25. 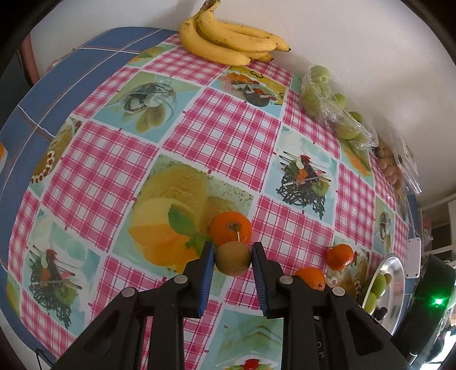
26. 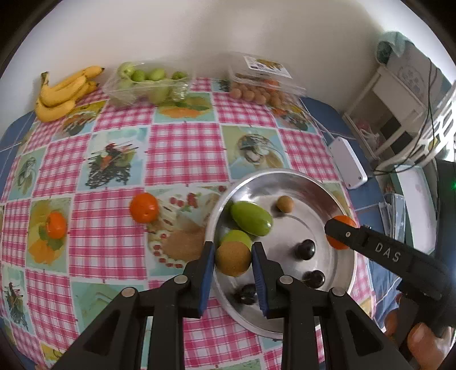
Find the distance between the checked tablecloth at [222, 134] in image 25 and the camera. About 201 millimeters.
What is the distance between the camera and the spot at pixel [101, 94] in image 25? I'd say 168 millimeters.
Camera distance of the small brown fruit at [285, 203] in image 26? The depth is 234 millimeters.
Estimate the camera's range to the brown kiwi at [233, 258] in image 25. It's about 109 millimeters away.
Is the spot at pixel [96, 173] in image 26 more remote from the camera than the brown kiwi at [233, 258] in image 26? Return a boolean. true
